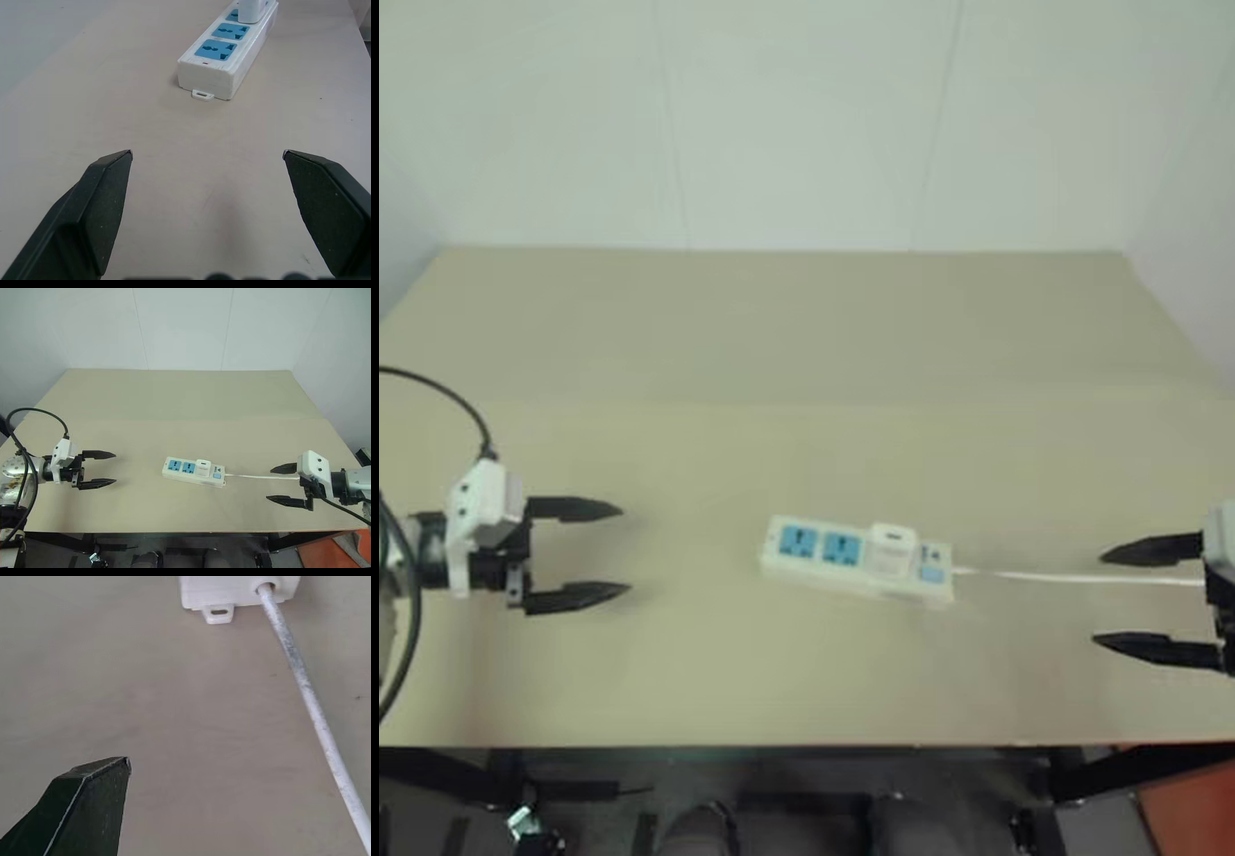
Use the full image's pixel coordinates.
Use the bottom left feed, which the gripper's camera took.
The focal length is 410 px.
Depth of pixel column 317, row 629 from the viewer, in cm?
I'd say 21.9 cm.
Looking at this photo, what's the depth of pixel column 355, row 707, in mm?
201 mm.
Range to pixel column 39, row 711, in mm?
About 194 mm from the camera.
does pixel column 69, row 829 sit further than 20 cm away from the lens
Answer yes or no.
no
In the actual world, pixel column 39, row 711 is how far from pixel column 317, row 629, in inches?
Just about 5.8 in.
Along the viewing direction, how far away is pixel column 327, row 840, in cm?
17.3 cm, roughly.
